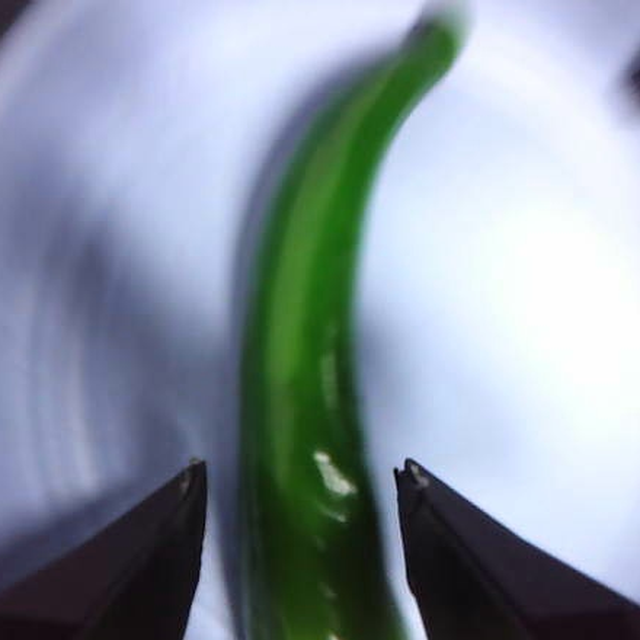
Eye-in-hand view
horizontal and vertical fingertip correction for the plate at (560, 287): 75 mm right, 21 mm up.
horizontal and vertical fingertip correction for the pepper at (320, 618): 4 mm right, 36 mm down.
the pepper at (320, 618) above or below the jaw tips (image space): Below.
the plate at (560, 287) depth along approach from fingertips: 73 mm.
